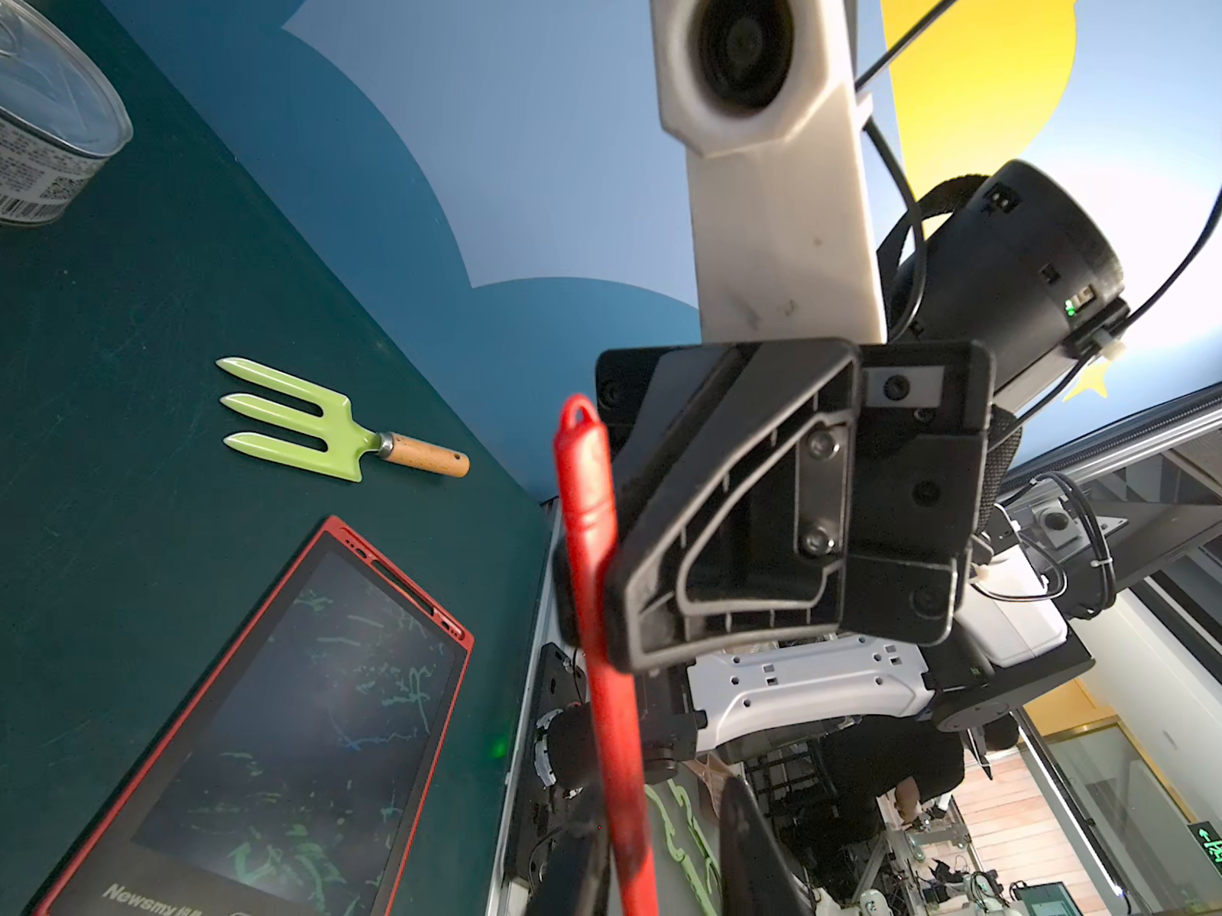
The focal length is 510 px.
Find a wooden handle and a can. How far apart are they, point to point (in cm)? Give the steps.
Wooden handle: at (413, 452), depth ≈ 42.4 cm
Can: at (56, 131), depth ≈ 23.0 cm
Gap across the image ≈ 13.5 cm
Depth gap = 42.4 - 23.0 = 19.4 cm
Straight-line distance = sqrt(gap across the image^2 + depth gap^2) = sqrt(13.5^2 + 19.4^2) = 23.6 cm
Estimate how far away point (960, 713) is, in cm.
36.2
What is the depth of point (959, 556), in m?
0.128
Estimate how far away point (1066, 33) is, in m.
0.424
